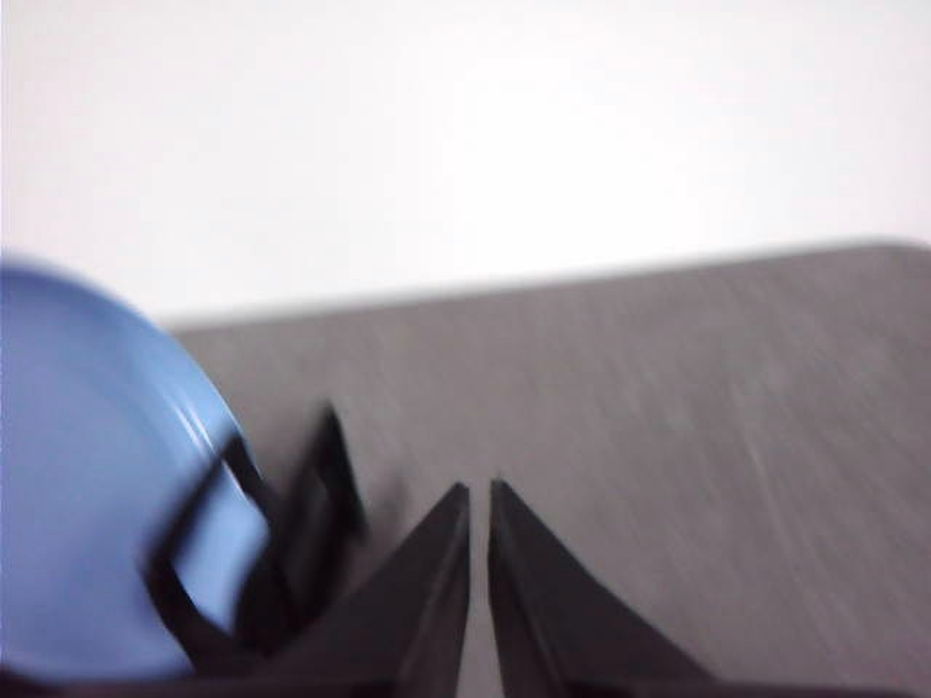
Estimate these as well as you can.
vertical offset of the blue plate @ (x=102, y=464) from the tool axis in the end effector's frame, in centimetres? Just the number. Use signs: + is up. -10.1
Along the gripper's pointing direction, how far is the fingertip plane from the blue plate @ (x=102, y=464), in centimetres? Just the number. 18.1
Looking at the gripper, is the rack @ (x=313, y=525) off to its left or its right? left
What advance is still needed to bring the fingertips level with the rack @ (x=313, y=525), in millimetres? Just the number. 157
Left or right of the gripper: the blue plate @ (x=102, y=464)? left
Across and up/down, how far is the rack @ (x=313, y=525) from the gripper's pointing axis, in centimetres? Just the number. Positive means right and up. [-7.9, -12.1]
